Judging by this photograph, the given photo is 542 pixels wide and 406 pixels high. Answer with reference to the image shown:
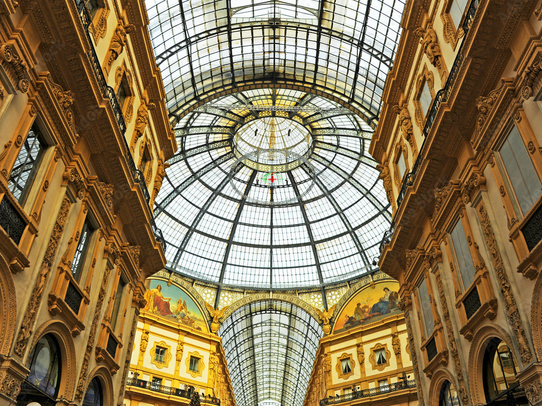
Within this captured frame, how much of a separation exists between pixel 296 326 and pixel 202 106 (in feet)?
102

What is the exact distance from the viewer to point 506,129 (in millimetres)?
12443

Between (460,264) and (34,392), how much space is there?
14136 mm

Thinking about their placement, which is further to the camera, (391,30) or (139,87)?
(391,30)

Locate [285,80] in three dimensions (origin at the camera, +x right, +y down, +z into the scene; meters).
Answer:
(1.14, -9.57, 34.07)

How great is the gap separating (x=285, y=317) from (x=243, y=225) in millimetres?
13735

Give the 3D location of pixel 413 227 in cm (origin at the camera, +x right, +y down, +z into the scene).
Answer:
(637, 109, 1955)

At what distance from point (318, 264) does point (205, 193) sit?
14200 mm

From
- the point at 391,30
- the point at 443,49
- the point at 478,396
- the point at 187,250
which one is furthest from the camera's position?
the point at 187,250

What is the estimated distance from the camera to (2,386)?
33.0 ft

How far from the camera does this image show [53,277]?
42.1 feet

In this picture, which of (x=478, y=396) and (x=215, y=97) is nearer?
(x=478, y=396)

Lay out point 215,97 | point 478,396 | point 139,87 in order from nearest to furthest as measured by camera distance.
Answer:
point 478,396 < point 139,87 < point 215,97

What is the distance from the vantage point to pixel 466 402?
14.3m

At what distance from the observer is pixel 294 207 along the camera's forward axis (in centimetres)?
4699

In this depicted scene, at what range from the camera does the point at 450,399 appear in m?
16.4

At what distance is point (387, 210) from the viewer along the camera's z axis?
4221 cm

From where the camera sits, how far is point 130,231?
65.6ft

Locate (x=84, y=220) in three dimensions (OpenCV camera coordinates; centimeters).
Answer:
(-646, 59, 1504)

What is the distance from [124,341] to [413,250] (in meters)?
13.7

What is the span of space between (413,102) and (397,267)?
27.0 feet

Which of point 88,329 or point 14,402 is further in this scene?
point 88,329

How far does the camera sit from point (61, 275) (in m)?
13.1
